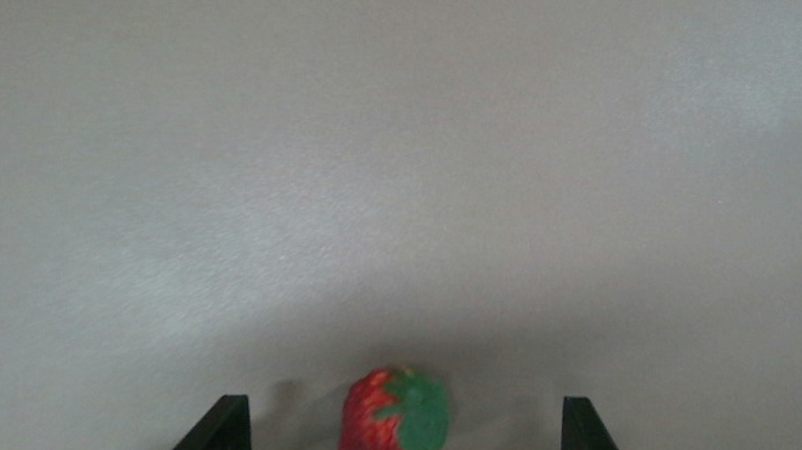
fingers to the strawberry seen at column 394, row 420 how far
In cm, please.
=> 0.9 centimetres
